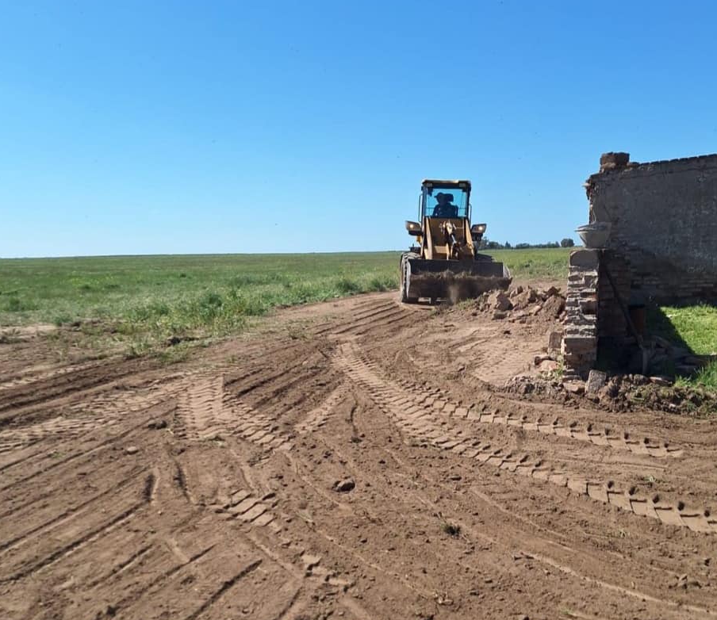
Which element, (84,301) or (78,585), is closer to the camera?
(78,585)

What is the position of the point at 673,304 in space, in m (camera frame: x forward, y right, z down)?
(12.08, 6.63, -0.11)

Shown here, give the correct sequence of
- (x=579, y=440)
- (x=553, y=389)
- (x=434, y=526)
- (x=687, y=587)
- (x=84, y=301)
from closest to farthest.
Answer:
(x=687, y=587) < (x=434, y=526) < (x=579, y=440) < (x=553, y=389) < (x=84, y=301)

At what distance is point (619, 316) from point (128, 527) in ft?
23.6

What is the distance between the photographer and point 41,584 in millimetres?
3573

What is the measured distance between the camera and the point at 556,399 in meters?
6.84

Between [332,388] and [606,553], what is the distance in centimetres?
461

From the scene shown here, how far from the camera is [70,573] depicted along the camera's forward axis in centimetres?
368

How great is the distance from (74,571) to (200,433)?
2582 mm

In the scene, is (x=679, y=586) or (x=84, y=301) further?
(x=84, y=301)

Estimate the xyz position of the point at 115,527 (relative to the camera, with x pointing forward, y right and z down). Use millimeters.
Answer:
(4242, -1787, 1600)

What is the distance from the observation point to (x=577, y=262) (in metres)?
7.87

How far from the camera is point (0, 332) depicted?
1300 cm

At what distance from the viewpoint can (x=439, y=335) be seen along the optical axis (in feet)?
37.7

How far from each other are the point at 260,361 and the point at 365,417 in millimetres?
3413

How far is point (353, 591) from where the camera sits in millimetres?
3503

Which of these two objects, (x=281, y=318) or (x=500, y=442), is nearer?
(x=500, y=442)

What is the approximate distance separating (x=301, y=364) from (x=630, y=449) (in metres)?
5.27

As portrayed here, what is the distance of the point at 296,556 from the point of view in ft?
12.7

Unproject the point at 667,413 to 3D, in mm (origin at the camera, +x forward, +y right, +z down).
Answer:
(6318, 3391, 1136)

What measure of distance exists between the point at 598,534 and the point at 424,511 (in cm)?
126

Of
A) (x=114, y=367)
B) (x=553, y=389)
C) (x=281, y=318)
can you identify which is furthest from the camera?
(x=281, y=318)

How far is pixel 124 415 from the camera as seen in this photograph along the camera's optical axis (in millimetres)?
6901
